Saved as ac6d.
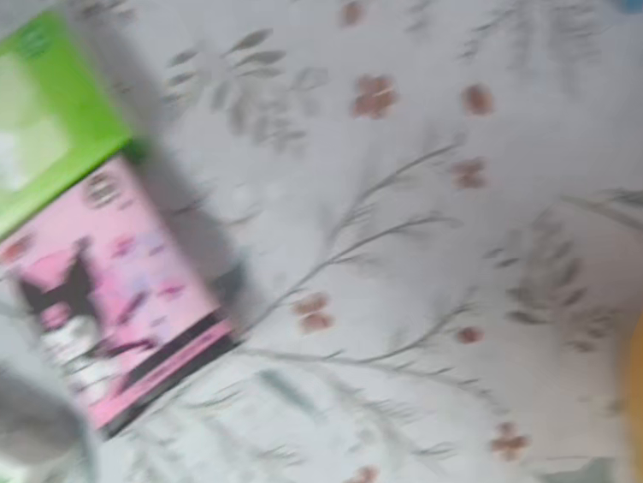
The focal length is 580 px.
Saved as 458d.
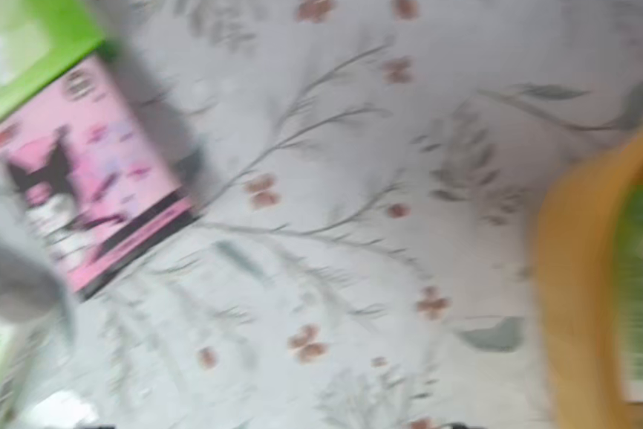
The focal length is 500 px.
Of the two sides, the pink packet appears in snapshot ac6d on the left.
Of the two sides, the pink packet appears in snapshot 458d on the left.
